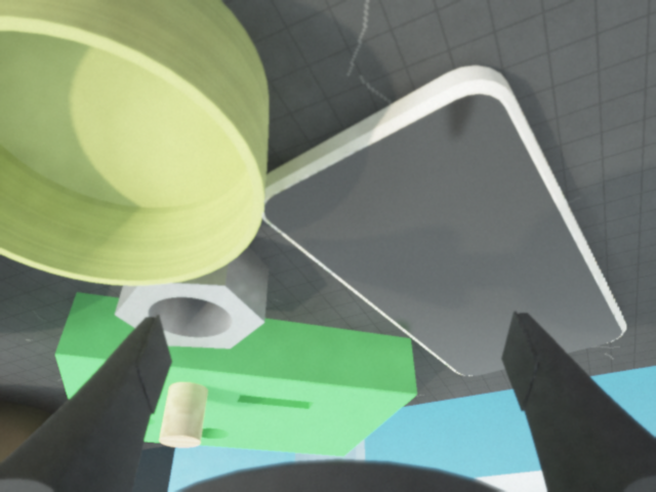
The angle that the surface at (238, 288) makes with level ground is 90°.
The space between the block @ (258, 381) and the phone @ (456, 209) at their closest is 6 millimetres.
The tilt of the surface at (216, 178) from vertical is 90°.
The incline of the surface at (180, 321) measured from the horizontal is 90°.
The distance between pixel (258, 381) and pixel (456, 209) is 97 millimetres.
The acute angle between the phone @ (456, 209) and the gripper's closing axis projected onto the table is 56°.
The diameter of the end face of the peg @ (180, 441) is 14 millimetres.
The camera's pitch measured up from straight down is 52°.
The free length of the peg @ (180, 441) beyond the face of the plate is 19 millimetres.
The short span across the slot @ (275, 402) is 8 millimetres.
